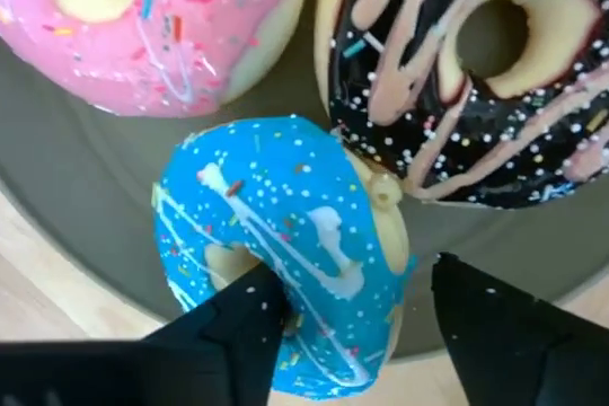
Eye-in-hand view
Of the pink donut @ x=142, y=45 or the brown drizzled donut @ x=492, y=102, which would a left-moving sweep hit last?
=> the pink donut
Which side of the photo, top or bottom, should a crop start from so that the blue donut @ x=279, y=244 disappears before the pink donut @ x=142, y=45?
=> bottom
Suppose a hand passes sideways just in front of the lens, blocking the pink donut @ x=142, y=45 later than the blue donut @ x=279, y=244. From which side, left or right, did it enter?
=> right
